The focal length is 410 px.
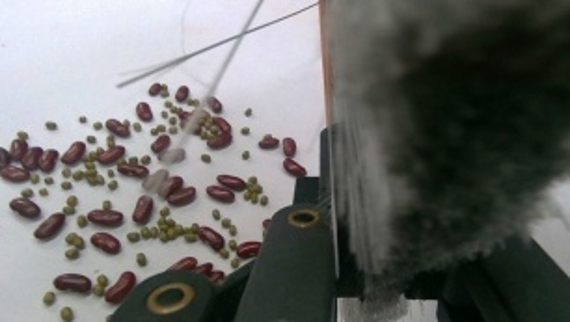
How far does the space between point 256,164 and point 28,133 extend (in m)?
0.13

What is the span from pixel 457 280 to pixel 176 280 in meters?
0.05

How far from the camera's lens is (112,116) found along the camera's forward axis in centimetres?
27.0

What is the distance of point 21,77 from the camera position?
0.28 meters

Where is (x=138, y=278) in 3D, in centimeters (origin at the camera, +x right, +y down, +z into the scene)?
(-6.6, 5.3, 19.3)

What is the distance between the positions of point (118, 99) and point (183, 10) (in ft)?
0.48

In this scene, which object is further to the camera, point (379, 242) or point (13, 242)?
point (13, 242)

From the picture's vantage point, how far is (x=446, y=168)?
0.05m

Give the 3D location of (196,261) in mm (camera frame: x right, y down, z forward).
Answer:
(-42, 48, 200)

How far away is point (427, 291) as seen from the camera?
7.2 centimetres

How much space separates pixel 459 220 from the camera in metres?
0.06

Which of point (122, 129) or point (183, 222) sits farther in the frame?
point (122, 129)

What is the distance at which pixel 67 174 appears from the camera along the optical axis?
230 mm

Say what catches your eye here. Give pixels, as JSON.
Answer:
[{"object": "grey bristles", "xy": [494, 95]}]

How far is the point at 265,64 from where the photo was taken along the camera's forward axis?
0.34 m

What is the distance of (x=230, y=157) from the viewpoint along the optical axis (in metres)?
0.26

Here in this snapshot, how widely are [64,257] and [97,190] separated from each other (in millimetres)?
41
